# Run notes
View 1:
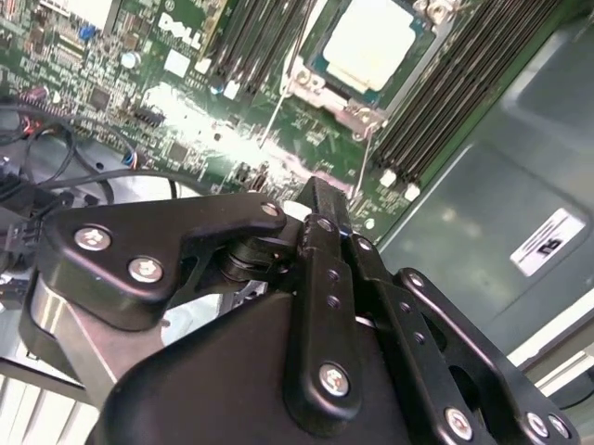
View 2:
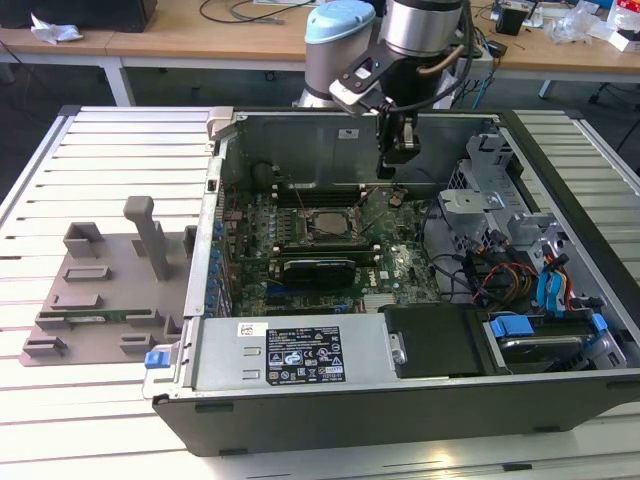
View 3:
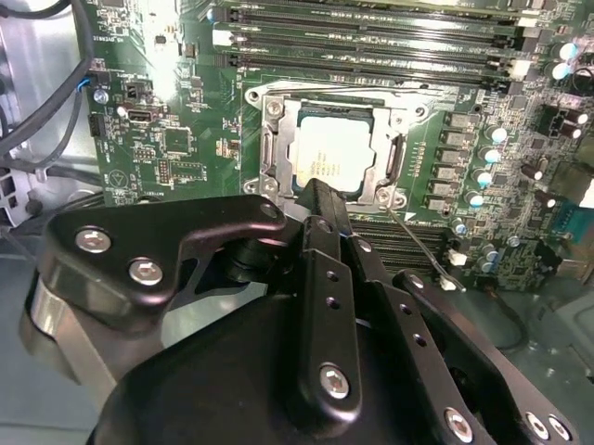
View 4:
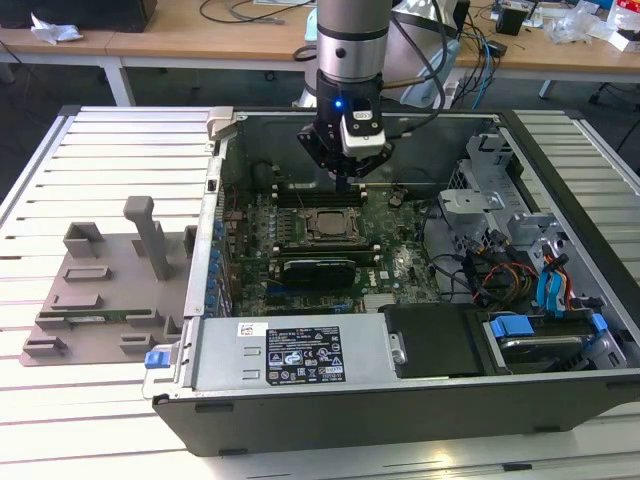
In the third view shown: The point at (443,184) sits 22.4 cm from the camera.
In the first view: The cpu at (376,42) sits 21.6 cm from the camera.
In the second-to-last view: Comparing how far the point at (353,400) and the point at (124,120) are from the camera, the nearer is the point at (353,400).
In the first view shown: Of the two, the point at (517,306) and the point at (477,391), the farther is the point at (517,306).
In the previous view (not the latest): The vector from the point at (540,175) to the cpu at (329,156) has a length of 12.4 cm.
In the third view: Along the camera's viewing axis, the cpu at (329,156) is 21.6 cm out.
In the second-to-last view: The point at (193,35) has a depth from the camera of 19.6 cm.
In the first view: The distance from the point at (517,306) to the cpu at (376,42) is 16.2 cm.
